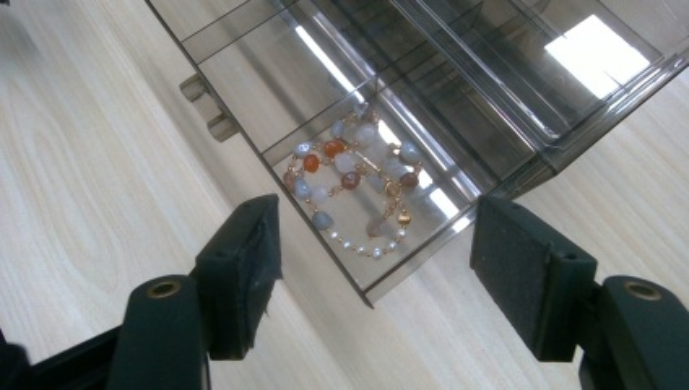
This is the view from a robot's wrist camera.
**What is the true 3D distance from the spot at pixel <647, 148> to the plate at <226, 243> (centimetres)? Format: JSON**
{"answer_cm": null}

**Need depth of the pulled-out drawer at <246, 98> from the camera. Use centimetres. Format: JSON**
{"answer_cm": 24.7}

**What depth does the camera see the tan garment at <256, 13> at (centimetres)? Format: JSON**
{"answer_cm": null}

